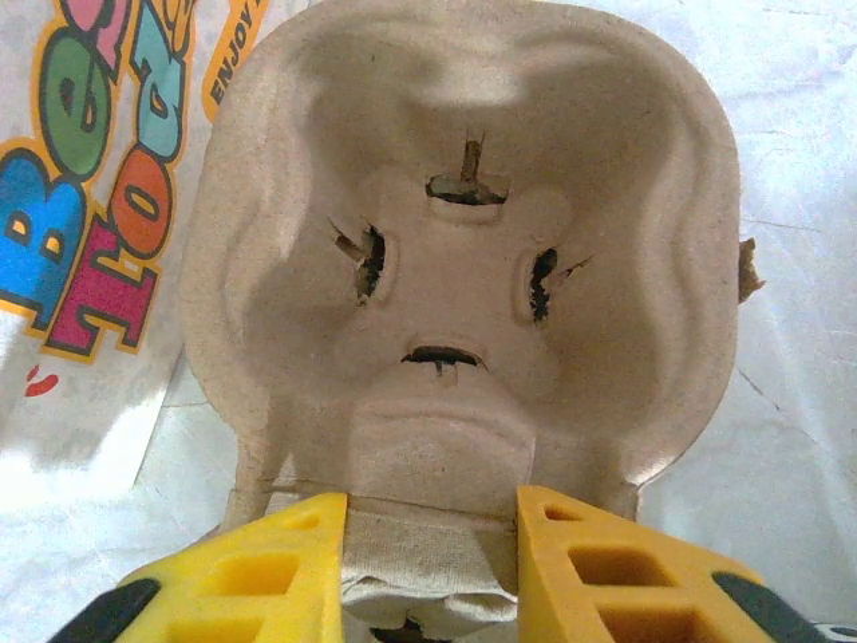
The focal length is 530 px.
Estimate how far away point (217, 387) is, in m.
0.095
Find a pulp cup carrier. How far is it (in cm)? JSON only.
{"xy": [462, 268], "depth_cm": 14.4}
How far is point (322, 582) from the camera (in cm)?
6.3
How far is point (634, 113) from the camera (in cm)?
11.2
